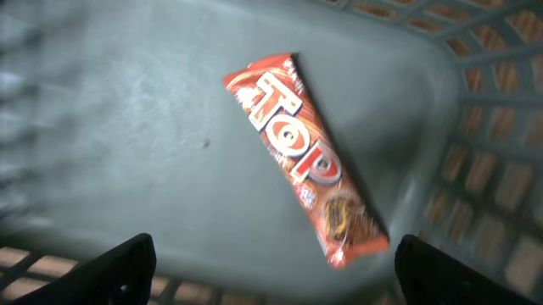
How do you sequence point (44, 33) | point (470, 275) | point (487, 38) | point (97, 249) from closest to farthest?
point (470, 275)
point (487, 38)
point (44, 33)
point (97, 249)

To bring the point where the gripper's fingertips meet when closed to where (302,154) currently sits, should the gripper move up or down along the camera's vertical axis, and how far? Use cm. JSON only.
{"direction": "up", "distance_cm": 3.2}

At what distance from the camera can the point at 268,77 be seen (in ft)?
0.616

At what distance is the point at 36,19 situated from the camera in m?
0.190

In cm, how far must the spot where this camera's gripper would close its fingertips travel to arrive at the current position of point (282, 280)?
16.1

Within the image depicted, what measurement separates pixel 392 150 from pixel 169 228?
7.50 inches

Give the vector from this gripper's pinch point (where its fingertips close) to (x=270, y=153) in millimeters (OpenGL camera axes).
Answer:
(-2, 33, -119)

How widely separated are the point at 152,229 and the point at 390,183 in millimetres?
198

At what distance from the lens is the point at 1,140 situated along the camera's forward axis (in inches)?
8.23

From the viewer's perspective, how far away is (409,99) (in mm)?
207

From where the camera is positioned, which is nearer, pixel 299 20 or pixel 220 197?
pixel 299 20

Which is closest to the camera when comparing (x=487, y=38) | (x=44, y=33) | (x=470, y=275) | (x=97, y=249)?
(x=470, y=275)

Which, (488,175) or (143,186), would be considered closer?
(488,175)

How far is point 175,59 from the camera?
198mm

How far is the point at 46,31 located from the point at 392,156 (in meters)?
0.270

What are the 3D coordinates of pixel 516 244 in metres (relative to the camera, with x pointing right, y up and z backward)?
(0.135, -0.051, -0.152)

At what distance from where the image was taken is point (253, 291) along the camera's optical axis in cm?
23.2

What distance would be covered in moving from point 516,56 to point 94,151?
0.952ft

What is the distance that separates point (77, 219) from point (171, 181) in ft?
0.283

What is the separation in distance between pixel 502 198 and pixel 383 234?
0.087 metres

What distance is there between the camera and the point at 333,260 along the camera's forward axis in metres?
0.222

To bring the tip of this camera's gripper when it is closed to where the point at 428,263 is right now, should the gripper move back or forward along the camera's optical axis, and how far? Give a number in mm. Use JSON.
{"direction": "back", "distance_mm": 20}

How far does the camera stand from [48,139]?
0.210 metres

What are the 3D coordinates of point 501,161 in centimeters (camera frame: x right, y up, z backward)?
(14.2, -0.5, -17.0)

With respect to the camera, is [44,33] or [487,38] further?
[44,33]

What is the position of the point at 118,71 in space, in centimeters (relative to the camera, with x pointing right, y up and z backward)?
(-11.3, 5.9, -19.9)

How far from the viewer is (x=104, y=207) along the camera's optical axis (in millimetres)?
222
